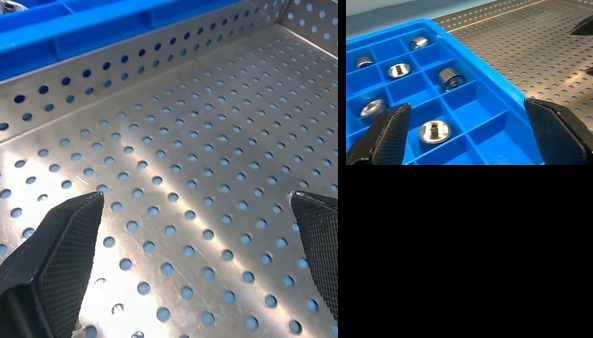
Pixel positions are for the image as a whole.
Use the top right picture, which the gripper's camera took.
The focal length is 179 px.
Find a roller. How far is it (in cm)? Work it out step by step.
Location: (434, 131)
Opposite edges: (420, 139), (449, 125)
Size in the image = √((449 − 420)² + (139 − 125)²) = 32 px
Physical size ≈ 3.3 cm
Depth = focal length × physical size / size in the image = 179 × 3.3 / 32 = 18.5 cm
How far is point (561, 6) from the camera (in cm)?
46.8
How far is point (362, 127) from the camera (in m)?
0.224
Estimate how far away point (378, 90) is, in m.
0.233
